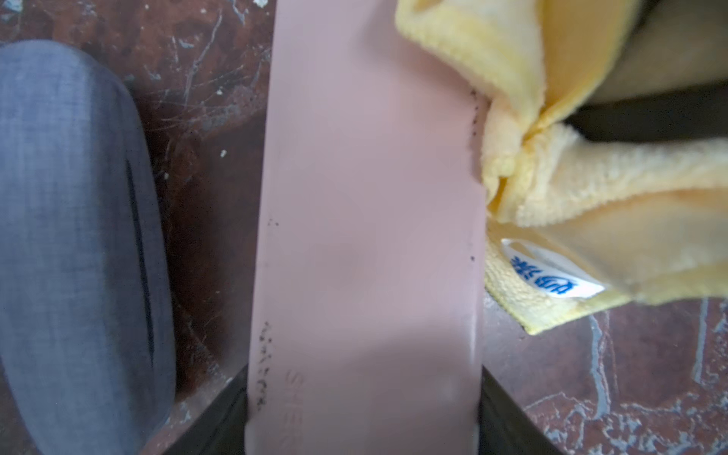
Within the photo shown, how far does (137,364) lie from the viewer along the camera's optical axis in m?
0.101

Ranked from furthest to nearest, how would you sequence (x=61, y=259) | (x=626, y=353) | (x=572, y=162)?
(x=626, y=353), (x=61, y=259), (x=572, y=162)

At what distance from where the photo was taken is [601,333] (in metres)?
0.110

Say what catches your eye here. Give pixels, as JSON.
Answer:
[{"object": "pink case", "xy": [367, 236]}]

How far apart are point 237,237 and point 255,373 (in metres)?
0.066

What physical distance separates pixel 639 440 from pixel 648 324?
49mm

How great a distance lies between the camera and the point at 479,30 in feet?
0.187

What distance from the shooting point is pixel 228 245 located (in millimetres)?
122

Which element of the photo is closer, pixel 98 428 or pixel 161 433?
pixel 98 428

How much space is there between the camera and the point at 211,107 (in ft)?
0.388

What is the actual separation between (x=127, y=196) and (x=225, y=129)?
46 mm

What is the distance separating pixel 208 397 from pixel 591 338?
18.2 cm

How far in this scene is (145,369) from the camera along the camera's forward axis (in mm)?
104

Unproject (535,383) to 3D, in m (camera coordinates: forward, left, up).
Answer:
(0.114, -0.077, -0.066)

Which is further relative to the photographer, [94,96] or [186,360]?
[186,360]

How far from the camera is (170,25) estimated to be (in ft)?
0.384

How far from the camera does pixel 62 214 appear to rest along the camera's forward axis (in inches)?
3.49

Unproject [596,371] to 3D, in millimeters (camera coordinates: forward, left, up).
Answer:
(111, -102, -59)
